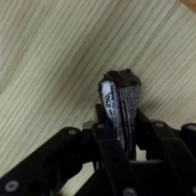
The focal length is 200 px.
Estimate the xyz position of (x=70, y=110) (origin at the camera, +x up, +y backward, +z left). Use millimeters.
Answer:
(-11, -172, 24)

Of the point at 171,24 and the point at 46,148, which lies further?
the point at 171,24

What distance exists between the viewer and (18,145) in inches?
6.98

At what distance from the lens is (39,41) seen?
157 mm

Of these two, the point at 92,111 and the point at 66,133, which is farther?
the point at 92,111

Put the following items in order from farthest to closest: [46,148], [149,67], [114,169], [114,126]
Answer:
1. [149,67]
2. [114,126]
3. [46,148]
4. [114,169]

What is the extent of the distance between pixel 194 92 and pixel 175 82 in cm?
1.9

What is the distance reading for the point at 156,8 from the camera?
0.513 ft

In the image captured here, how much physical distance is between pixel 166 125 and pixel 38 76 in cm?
10.5

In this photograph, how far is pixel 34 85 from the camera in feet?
0.542

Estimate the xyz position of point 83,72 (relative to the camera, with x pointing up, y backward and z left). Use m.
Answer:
(0.021, -0.165, 0.012)

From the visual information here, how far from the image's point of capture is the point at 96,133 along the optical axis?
0.385 feet

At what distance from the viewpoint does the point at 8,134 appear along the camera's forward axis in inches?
6.86

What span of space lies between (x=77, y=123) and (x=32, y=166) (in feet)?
0.287

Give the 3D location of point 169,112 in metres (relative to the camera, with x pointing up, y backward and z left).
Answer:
(-0.012, -0.178, -0.061)

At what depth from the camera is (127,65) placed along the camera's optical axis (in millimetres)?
166

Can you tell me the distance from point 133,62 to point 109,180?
0.110 meters

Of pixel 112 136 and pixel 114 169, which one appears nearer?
pixel 114 169

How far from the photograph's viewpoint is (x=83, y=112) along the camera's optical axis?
0.569 feet

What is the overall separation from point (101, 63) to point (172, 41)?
0.058 meters

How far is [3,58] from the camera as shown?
0.158m

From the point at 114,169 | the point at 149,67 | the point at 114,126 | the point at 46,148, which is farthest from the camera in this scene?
the point at 149,67

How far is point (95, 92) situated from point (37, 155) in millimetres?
84
